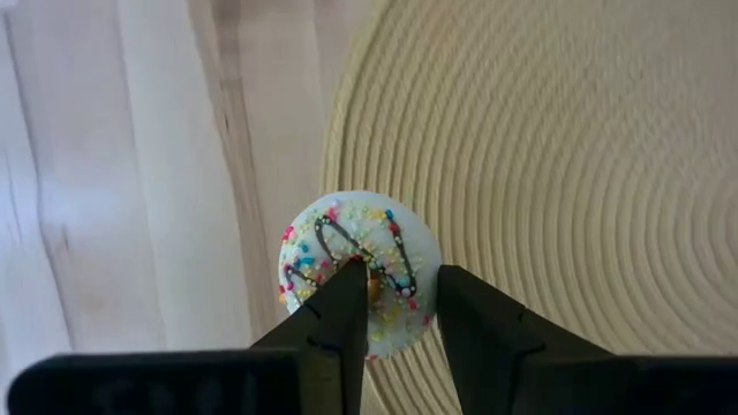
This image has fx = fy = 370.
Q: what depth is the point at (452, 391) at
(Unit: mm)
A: 157 mm
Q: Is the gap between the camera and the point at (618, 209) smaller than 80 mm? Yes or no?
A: No
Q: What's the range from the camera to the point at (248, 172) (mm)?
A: 162 mm
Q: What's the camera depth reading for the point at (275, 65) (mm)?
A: 157 mm
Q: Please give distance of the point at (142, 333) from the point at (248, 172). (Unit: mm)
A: 95 mm
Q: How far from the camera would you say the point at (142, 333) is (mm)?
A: 177 mm
